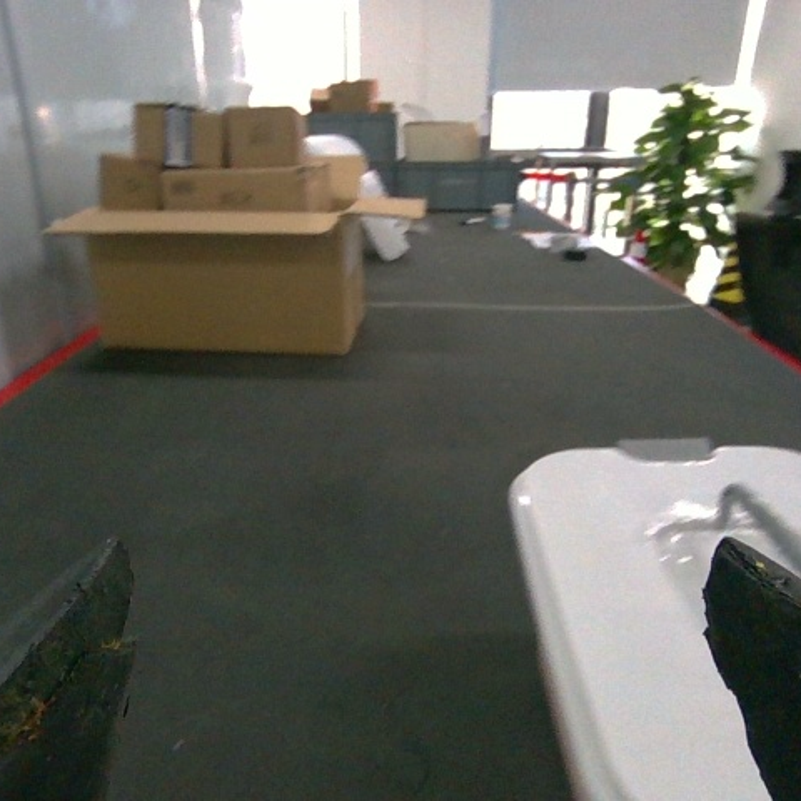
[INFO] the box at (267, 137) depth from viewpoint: 113 cm.
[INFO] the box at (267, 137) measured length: 13 cm.
